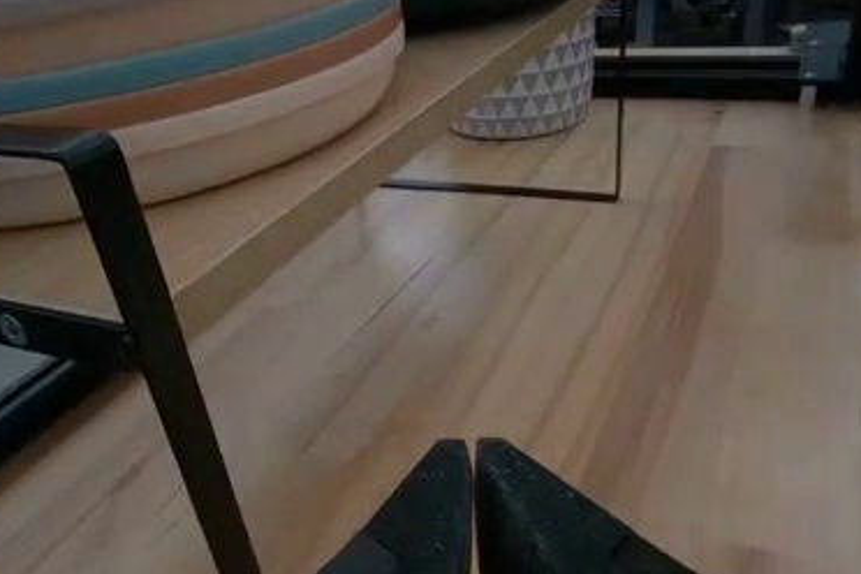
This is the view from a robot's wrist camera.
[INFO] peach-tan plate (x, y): (214,93)
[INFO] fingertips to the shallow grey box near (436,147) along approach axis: No shallow grey box in this image.
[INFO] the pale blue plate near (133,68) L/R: Left.
